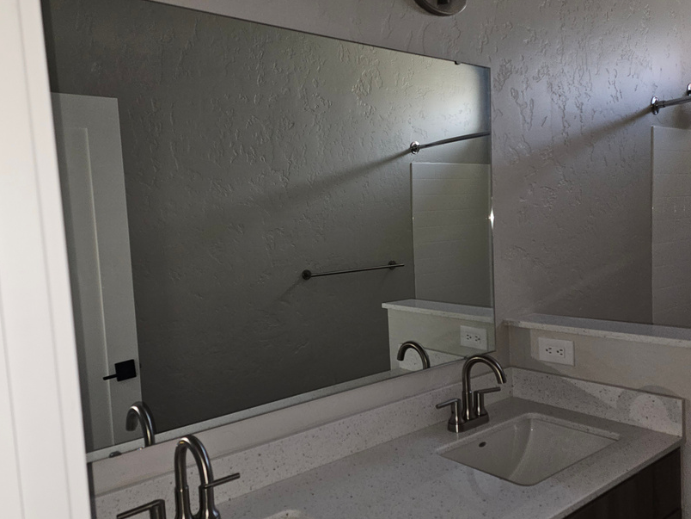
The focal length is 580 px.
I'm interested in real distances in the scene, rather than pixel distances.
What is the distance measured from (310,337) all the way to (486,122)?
3.04ft

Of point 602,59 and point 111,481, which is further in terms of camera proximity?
point 602,59

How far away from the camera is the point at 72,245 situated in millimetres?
1147

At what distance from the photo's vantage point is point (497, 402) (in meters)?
1.90

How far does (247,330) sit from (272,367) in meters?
0.11

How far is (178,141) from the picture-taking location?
4.15ft

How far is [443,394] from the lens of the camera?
1.76m

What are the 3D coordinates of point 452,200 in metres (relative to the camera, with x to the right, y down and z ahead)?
(0.33, -0.18, 1.78)

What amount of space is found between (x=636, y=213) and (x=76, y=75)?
2.33 meters

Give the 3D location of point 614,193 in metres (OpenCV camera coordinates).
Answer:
(1.15, -0.28, 2.45)

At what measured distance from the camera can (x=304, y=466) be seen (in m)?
1.44

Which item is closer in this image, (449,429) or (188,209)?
(188,209)

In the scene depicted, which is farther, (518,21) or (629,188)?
(629,188)

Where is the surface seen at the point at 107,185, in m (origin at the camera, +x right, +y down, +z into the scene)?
(-0.48, -0.15, 1.19)

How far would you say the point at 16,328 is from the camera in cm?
31

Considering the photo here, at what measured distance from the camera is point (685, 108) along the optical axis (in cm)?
288

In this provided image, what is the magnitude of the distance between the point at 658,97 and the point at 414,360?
1888 mm

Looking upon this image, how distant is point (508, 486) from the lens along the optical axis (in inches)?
52.1

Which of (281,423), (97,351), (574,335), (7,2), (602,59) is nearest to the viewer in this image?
(7,2)

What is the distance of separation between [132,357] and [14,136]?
3.26 feet

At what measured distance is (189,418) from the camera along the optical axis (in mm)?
1292

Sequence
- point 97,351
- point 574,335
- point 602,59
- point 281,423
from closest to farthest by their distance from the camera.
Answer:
point 97,351 < point 281,423 < point 574,335 < point 602,59

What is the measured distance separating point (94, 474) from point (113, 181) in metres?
0.59
